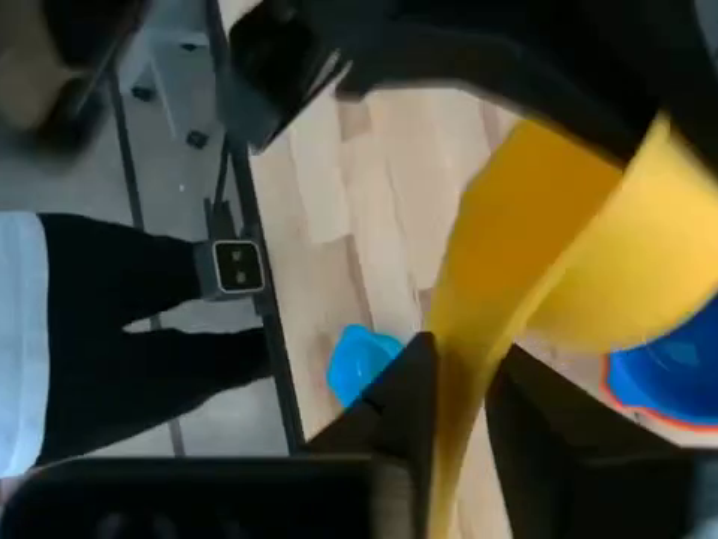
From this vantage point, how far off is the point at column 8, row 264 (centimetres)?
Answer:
69.2cm
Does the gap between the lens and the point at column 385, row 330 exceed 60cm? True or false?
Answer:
False
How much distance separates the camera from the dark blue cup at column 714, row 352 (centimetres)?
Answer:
21.1cm
